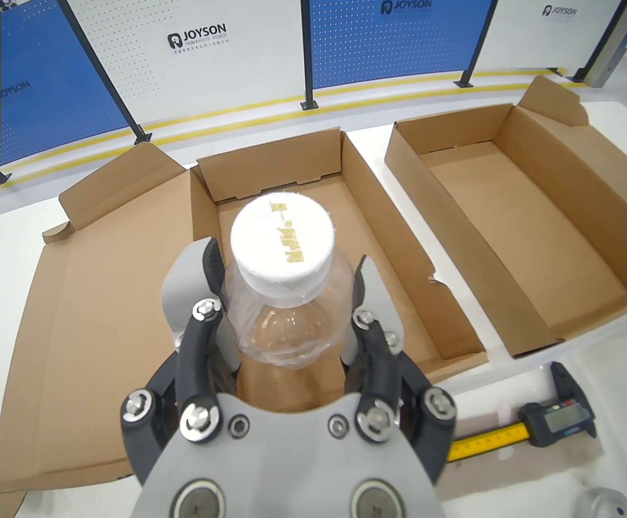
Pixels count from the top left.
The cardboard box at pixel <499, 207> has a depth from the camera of 32 centimeters.
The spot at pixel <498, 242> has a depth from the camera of 29 centimeters.
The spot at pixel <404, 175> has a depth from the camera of 33 centimeters.
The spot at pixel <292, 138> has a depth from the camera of 31 centimeters.
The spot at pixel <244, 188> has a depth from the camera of 35 centimeters.
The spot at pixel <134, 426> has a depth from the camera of 6 centimeters.
